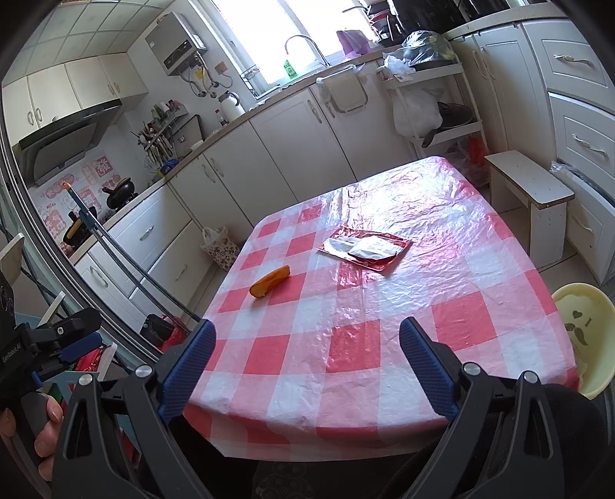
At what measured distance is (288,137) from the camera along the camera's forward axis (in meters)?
1.13

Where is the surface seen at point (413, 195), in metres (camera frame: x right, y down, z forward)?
(0.183, -0.107, 0.374)

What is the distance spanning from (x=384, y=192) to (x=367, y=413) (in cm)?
38.2

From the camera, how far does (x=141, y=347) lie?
1.744 ft

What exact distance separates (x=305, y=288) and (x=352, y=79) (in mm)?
947

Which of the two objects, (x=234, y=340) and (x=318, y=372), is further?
(x=234, y=340)

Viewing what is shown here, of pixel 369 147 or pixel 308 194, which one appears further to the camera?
pixel 308 194

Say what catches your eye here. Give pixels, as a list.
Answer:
- white stool [530,191]
- yellow bowl-like seat [580,329]

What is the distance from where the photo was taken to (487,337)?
148 millimetres

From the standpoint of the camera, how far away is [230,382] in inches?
9.74

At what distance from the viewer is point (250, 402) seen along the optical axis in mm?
213

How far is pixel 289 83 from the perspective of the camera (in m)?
1.36

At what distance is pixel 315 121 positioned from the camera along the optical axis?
1.05m

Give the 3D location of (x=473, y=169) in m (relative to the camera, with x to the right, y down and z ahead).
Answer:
(0.761, -0.401, 0.836)

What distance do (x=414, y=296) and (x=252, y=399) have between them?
0.20 meters

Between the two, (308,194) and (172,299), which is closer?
(172,299)

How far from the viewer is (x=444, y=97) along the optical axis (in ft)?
2.62

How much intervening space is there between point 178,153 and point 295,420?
1988mm
